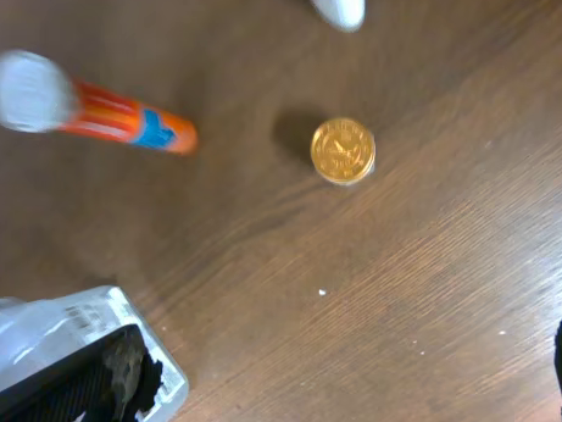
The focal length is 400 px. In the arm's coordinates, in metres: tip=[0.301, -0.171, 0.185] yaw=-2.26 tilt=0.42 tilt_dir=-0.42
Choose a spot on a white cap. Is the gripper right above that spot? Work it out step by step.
White cap: pixel (28, 94)
Spot straight below the gripper: (367, 241)
Offset right in the picture ≈ -0.144 m
Offset up in the picture ≈ 0.079 m
Picture right, in the arm's axes = (cos(yaw), sin(yaw)) = (cos(-2.26), sin(-2.26)) = (-0.636, -0.772)
Picture up, in the arm's axes = (-sin(yaw), cos(yaw)) = (0.772, -0.636)
Move = offset right × picture right + offset up × picture up = -0.144 × (-0.636, -0.772) + 0.079 × (0.772, -0.636) = (0.153, 0.061) m
Target = tip + move = (0.301, -0.171) + (0.153, 0.061) = (0.454, -0.110) m
Distance to move = √(0.153² + 0.061²) = 0.165 m
Lined up (within 0.02 m)? 0.165 ≥ 0.02, so no
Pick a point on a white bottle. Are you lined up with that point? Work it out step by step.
White bottle: pixel (340, 16)
Spot straight below the gripper: (367, 241)
Offset right in the picture ≈ -0.020 m
Offset up in the picture ≈ 0.157 m
Picture right, in the arm's axes = (cos(yaw), sin(yaw)) = (cos(-2.26), sin(-2.26)) = (-0.636, -0.772)
Picture up, in the arm's axes = (-sin(yaw), cos(yaw)) = (0.772, -0.636)
Move = offset right × picture right + offset up × picture up = -0.020 × (-0.636, -0.772) + 0.157 × (0.772, -0.636) = (0.134, -0.084) m
Target = tip + move = (0.301, -0.171) + (0.134, -0.084) = (0.435, -0.255) m
Distance to move = √(0.134² + (-0.084)²) = 0.158 m
Lined up (within 0.02 m)? 0.158 ≥ 0.02, so no
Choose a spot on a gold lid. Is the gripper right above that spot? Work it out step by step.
Gold lid: pixel (343, 140)
Spot straight below the gripper: (367, 241)
Offset right in the picture ≈ -0.013 m
Offset up in the picture ≈ 0.068 m
Picture right, in the arm's axes = (cos(yaw), sin(yaw)) = (cos(-2.26), sin(-2.26)) = (-0.636, -0.772)
Picture up, in the arm's axes = (-sin(yaw), cos(yaw)) = (0.772, -0.636)
Move = offset right × picture right + offset up × picture up = -0.013 × (-0.636, -0.772) + 0.068 × (0.772, -0.636) = (0.061, -0.033) m
Target = tip + move = (0.301, -0.171) + (0.061, -0.033) = (0.362, -0.204) m
Distance to move = √(0.061² + (-0.033)²) = 0.069 m
Lined up (within 0.02 m)? 0.069 ≥ 0.02, so no
